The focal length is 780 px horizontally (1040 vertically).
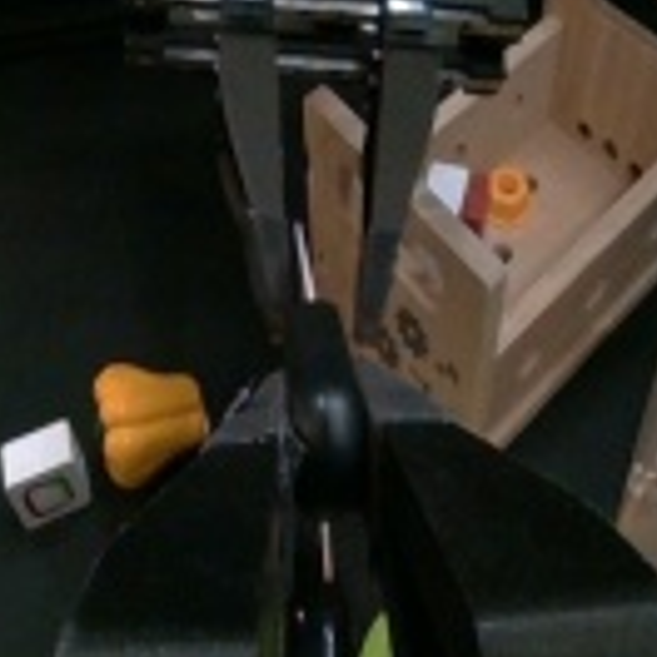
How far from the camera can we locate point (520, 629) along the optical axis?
0.244 feet

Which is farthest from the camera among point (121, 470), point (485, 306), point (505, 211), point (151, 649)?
point (505, 211)

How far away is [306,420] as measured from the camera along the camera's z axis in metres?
0.122

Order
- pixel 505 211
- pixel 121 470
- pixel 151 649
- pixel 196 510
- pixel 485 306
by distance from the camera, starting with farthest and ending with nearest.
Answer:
1. pixel 505 211
2. pixel 121 470
3. pixel 485 306
4. pixel 196 510
5. pixel 151 649

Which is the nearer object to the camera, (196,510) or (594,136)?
(196,510)

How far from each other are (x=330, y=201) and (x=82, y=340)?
202mm

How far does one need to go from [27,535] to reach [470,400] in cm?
26.8

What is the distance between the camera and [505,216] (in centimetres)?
53.9

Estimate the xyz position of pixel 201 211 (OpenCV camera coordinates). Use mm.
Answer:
(-98, -67, 597)

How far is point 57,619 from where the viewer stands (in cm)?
43.4

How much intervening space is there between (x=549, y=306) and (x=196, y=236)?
0.885ft

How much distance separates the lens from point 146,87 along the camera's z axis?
68.4 centimetres

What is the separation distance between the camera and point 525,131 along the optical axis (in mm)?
562

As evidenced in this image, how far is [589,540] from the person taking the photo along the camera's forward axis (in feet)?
0.279

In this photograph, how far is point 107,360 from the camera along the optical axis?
52.7 cm

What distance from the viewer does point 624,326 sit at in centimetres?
52.0

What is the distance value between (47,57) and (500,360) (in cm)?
50.8

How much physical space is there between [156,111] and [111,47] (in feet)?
0.316

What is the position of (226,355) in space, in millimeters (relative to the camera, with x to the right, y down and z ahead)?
(-69, 14, 524)

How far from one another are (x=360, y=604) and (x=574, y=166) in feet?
0.932

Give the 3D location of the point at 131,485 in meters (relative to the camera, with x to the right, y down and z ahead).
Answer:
(-0.116, 0.069, 0.454)

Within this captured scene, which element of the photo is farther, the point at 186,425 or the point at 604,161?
the point at 604,161

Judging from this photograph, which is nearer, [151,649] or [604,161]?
[151,649]
